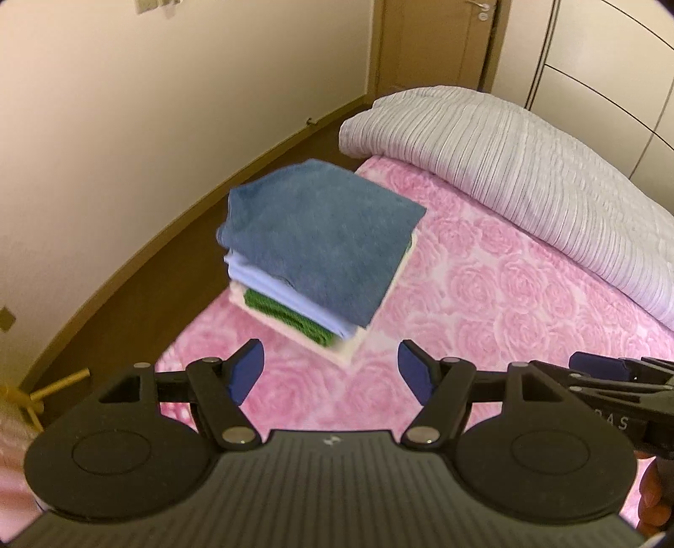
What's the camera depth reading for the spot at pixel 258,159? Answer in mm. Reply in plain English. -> The spot at pixel 258,159 is at a depth of 1450 mm.
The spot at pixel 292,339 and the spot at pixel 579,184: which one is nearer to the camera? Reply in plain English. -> The nearer to the camera, of the spot at pixel 292,339 and the spot at pixel 579,184, is the spot at pixel 292,339.
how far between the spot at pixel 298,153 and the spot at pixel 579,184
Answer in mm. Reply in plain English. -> In the real scene, the spot at pixel 298,153 and the spot at pixel 579,184 are separated by 1354 mm, point to point.
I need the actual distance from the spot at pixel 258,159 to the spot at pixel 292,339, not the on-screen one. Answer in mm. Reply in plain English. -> From the spot at pixel 258,159 to the spot at pixel 292,339 it is 1211 mm.
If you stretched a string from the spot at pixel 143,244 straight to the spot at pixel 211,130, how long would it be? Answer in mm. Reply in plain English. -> The spot at pixel 143,244 and the spot at pixel 211,130 sit about 549 mm from each other.
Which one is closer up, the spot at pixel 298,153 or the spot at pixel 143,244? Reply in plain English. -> From the camera's viewpoint, the closer of the spot at pixel 298,153 and the spot at pixel 143,244 is the spot at pixel 143,244.
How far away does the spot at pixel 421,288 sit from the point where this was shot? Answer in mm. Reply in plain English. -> The estimated depth of the spot at pixel 421,288 from the camera is 556 mm.
